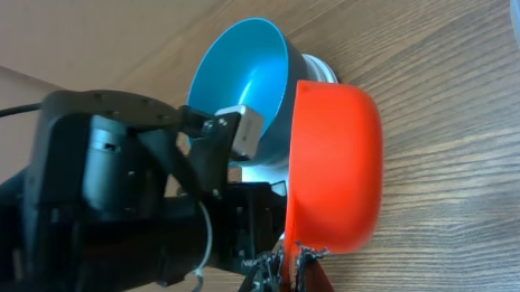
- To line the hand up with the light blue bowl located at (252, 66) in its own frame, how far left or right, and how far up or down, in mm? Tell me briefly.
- Move 57mm to the left and 35mm down.
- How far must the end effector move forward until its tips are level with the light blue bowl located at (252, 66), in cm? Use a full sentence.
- The remaining forward travel before the fingers are even with the light blue bowl located at (252, 66) is 38.1cm.
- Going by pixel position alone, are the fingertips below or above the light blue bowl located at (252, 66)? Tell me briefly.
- The fingertips appear below the light blue bowl located at (252, 66) in the frame.
